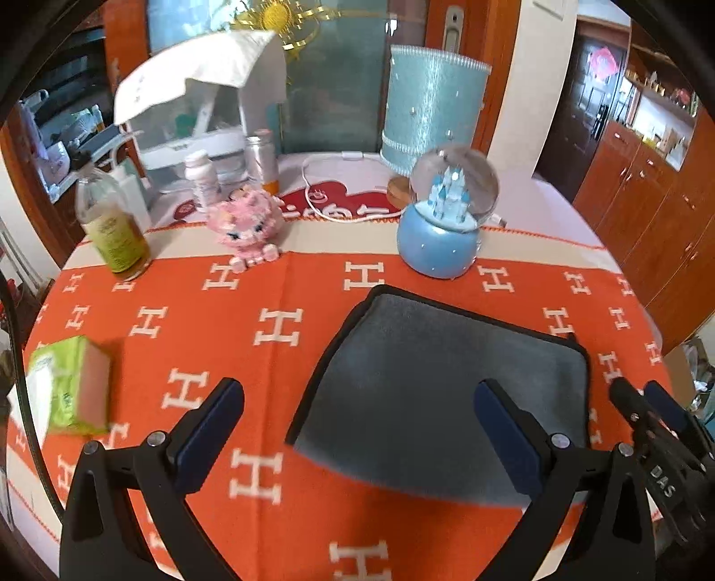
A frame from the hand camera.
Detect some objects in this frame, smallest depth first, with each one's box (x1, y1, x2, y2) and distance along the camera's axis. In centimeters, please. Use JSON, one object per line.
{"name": "dark gray cloth", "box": [294, 294, 588, 506], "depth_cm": 21.7}
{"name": "blue snow globe", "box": [397, 145, 499, 279], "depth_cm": 25.2}
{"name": "light blue cylindrical lampshade", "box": [381, 45, 491, 176], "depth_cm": 25.4}
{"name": "orange tablecloth", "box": [28, 220, 669, 581], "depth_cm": 25.8}
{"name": "pink cat figurine", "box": [207, 188, 284, 273], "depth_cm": 27.9}
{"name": "white bottle", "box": [185, 150, 221, 212], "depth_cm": 33.6}
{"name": "silver metal can", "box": [245, 129, 279, 195], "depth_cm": 35.9}
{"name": "white cable", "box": [302, 151, 404, 223], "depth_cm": 51.3}

